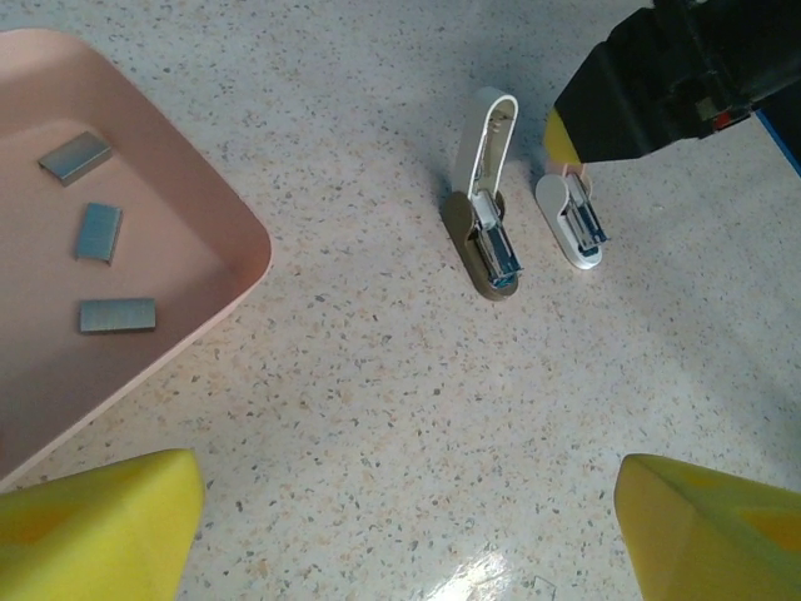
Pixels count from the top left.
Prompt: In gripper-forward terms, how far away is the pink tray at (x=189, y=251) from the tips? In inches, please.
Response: 5.3

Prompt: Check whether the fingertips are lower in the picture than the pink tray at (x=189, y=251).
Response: yes

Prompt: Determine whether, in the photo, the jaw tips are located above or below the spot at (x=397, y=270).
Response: below

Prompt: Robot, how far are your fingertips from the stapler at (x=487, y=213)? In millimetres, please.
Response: 204

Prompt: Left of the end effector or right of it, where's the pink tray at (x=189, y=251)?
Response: left

